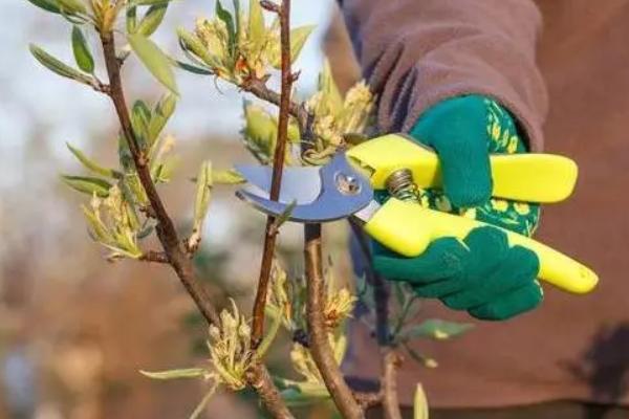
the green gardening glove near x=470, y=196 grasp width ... 11.9 cm
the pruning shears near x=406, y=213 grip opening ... 5.7 cm
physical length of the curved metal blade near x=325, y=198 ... 6.8 cm
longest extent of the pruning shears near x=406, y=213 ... 20.1 cm
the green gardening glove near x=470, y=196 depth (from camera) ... 117.1 cm
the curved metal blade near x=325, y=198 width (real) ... 2.6 cm
